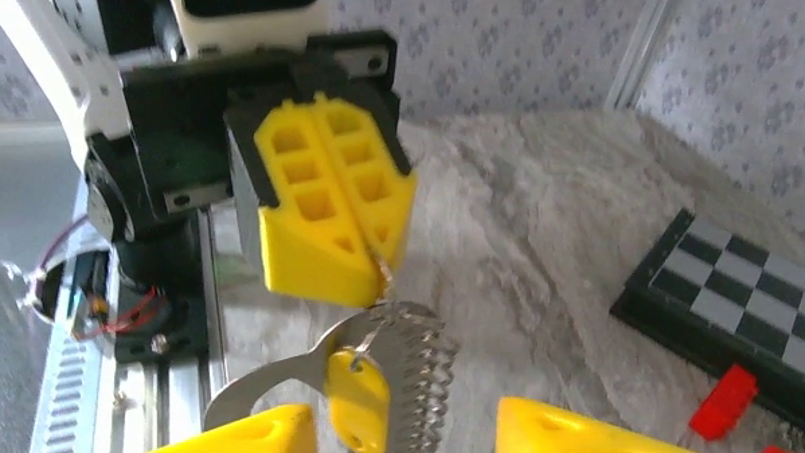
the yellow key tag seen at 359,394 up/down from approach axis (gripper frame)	1.5 inches down.
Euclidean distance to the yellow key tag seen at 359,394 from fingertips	2.6 inches.
